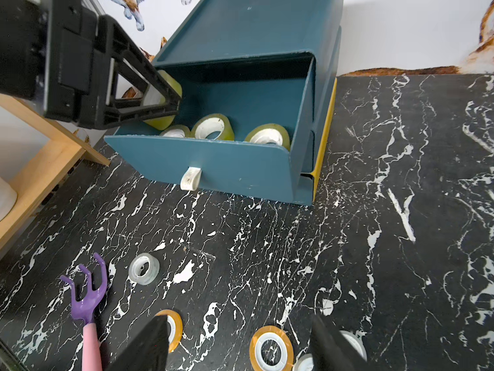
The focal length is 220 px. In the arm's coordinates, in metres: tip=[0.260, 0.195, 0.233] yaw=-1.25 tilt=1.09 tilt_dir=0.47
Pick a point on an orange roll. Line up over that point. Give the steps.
Orange roll: pixel (271, 352)
Going straight down, the gripper lands at: (290, 350)
Error right in the image ≈ -0.024 m
Error up in the image ≈ -0.002 m
Image right, in the arm's axes = (cos(yaw), sin(yaw)) = (cos(-1.25), sin(-1.25)) = (0.315, -0.949)
Image up, in the arm's axes = (-sin(yaw), cos(yaw)) = (0.949, 0.315)
Move = error right × image right + error up × image up = -0.024 × (0.315, -0.949) + (-0.002) × (0.949, 0.315) = (-0.009, 0.022) m
Goal = tip + move = (0.260, 0.195) + (-0.009, 0.022) = (0.251, 0.217) m
Distance to move = √((-0.009)² + 0.022²) = 0.024 m
Lined up to begin with (within 0.02 m)? 0.024 ≥ 0.02, so no
